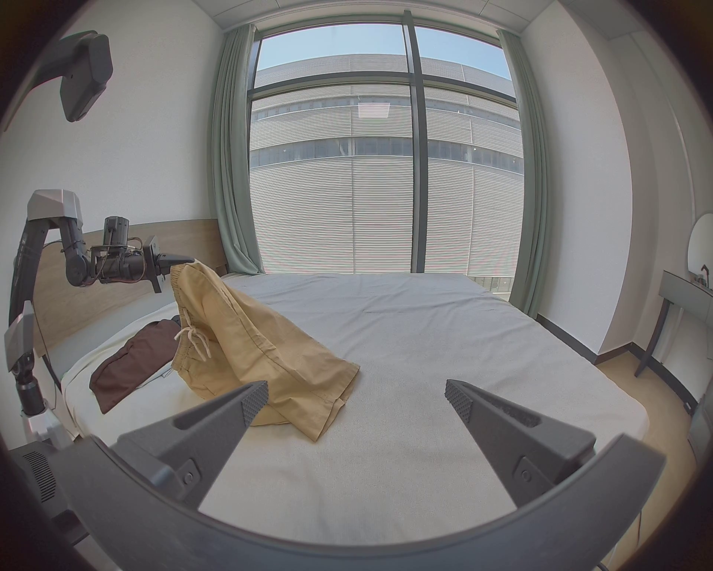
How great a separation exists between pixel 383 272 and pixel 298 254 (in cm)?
72.2

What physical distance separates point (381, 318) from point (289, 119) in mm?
1697

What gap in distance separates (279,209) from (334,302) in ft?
3.311

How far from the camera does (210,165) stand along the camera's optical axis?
117.8 centimetres

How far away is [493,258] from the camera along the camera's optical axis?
4.603ft

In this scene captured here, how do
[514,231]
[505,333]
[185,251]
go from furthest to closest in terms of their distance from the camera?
[514,231]
[185,251]
[505,333]

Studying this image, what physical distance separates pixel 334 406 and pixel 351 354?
0.624 feet

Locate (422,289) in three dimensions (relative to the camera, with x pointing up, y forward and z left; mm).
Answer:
(-20, 1073, -382)

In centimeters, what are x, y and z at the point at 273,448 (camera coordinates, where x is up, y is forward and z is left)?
(-29.7, 26.9, 15.1)

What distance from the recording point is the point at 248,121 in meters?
1.176

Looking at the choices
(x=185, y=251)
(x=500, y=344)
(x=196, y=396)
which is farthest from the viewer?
(x=185, y=251)

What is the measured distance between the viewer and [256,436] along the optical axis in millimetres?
288

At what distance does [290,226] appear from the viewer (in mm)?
1480

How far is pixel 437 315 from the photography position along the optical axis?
76.5 cm

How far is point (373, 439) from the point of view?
0.966 ft

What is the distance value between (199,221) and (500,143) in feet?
8.109

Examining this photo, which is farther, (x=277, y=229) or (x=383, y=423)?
(x=277, y=229)

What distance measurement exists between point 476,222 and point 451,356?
1.292 meters

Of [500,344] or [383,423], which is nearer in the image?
[383,423]

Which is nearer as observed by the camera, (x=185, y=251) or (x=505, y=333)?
(x=505, y=333)

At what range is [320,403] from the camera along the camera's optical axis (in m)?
0.348

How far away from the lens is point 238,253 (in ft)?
4.476

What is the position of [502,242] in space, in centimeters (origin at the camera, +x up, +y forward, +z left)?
(36.4, 135.5, -124.0)
